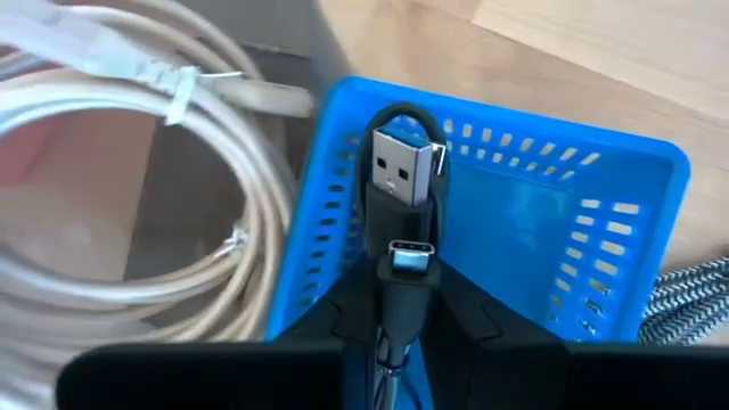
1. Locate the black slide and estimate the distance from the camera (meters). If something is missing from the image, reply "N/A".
N/A
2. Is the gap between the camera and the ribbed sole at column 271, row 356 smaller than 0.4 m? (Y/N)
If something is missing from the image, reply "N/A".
N/A
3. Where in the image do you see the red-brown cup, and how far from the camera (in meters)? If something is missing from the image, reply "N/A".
N/A
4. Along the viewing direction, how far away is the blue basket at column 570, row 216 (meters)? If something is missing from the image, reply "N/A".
Close to 0.161 m.
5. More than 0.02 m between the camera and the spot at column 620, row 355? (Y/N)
Y
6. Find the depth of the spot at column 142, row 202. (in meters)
That's 0.231 m.
